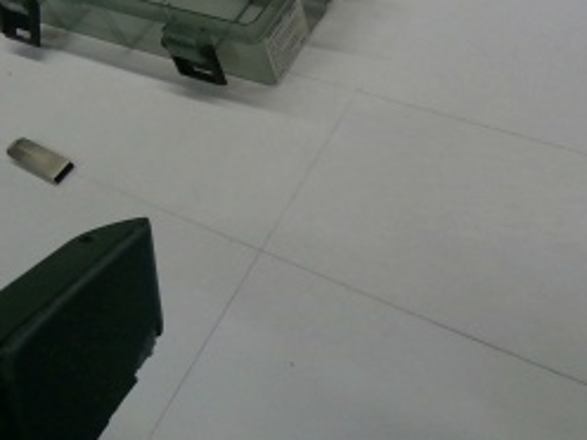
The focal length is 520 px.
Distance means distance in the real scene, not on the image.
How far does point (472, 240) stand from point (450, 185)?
0.027 meters

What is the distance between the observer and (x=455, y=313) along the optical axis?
0.613ft

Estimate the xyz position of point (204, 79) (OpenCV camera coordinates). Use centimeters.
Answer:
(-4.4, -7.1, 26.5)

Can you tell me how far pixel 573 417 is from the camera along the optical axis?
0.161 metres

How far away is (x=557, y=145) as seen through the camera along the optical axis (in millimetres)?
210

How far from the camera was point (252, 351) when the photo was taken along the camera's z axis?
199mm

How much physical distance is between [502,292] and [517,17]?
0.149m

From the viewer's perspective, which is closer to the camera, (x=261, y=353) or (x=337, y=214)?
(x=261, y=353)

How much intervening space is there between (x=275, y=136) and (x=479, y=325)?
12.6cm

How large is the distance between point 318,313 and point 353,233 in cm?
3.7

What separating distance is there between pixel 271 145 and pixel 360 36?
79 mm

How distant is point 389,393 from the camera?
0.589 feet

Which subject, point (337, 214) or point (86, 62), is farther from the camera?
point (86, 62)

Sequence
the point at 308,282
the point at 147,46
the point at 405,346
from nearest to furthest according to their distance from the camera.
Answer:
the point at 405,346
the point at 308,282
the point at 147,46

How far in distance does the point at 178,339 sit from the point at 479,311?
11.6cm

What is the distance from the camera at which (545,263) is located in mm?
187

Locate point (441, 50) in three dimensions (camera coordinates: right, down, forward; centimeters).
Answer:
(7.4, -8.5, 24.9)

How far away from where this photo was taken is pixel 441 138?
0.736 ft

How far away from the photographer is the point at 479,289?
189 millimetres

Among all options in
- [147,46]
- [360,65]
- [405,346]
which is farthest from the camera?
[147,46]

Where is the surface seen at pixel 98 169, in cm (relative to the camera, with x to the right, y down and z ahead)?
(-9.3, -2.5, 26.1)

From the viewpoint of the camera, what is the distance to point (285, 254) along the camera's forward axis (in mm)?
215

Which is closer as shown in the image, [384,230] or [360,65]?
[384,230]
